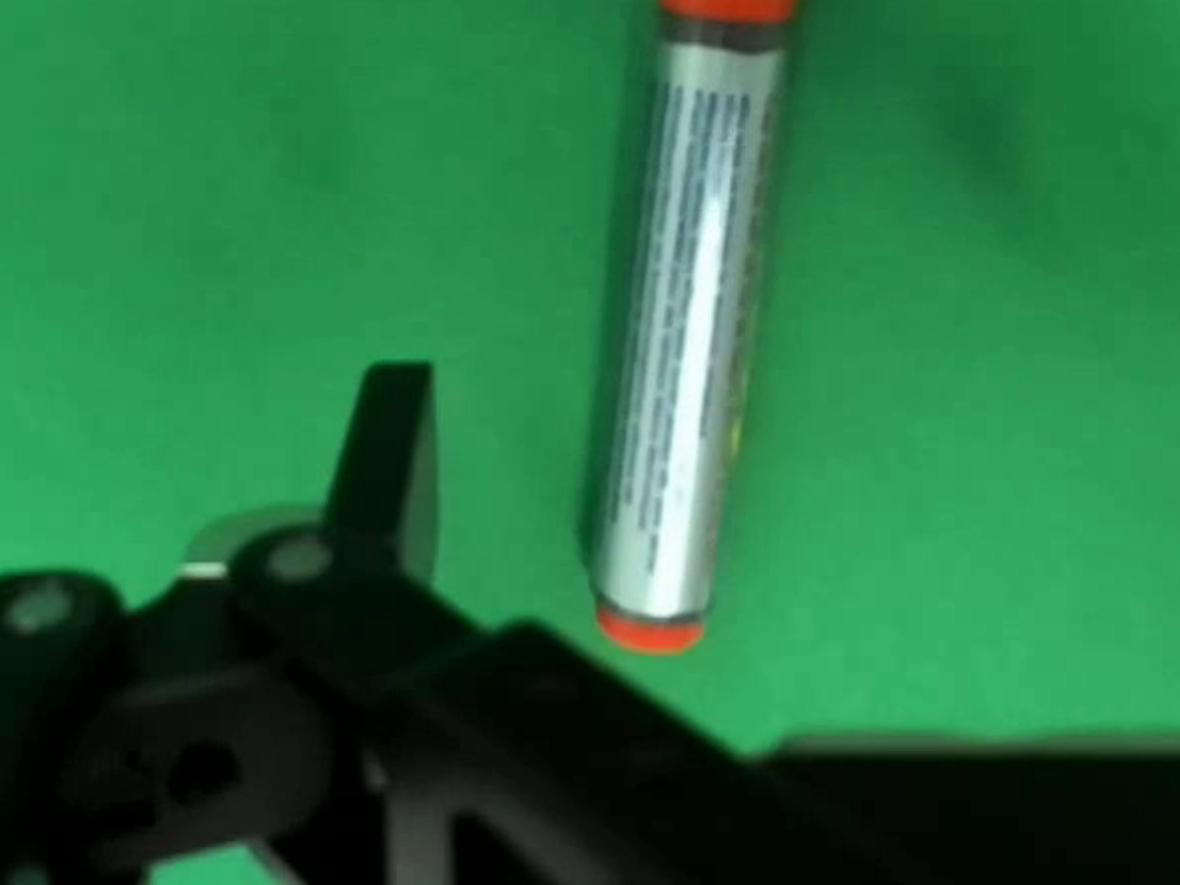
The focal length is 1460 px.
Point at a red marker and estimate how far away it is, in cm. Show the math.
Position in the image: (698, 242)
Edge pixels: (643, 174), (767, 191)
Size in the image = sqrt((767 - 643)**2 + (191 - 174)**2) = 125 px
Actual size ~ 1.7 cm
Distance from the camera = focal length * actual size / size in the image = 1460 * 1.7 / 125 = 19.9 cm
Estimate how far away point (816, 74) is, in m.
0.205
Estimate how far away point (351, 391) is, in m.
0.217
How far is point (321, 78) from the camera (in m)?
0.199
